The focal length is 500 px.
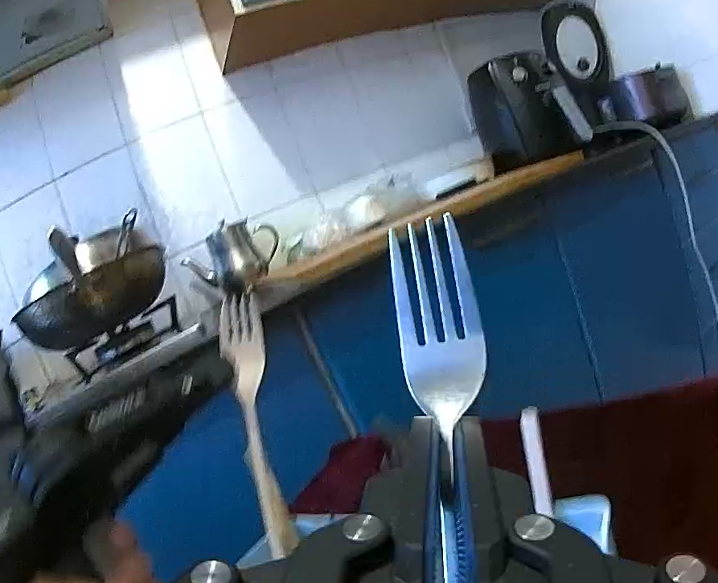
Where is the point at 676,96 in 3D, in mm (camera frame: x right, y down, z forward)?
(827, -542, 1046)

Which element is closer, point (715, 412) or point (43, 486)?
point (43, 486)

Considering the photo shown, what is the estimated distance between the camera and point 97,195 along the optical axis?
1039 mm

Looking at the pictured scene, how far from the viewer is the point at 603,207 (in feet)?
2.898

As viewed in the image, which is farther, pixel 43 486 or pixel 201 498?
pixel 201 498

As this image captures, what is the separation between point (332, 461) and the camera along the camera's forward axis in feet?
1.853

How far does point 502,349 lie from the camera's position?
2.618 ft

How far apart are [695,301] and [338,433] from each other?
921 mm

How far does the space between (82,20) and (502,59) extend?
1016 millimetres

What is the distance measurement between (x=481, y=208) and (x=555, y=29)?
2.736ft

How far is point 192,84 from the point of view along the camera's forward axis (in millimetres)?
1109

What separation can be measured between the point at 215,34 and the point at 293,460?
3.158ft

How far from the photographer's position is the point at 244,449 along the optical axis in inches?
25.70

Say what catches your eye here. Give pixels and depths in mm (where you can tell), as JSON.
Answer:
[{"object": "white stick", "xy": [535, 457]}, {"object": "steel fork", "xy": [444, 371], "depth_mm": 138}, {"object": "light blue holder", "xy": [589, 513], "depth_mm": 172}]

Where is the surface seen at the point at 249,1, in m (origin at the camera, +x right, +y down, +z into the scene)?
(-0.239, -0.572, 0.846)

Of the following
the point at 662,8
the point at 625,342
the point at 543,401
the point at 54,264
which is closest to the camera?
the point at 54,264

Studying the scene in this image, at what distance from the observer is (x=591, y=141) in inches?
38.96

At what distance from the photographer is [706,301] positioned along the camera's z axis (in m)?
1.020
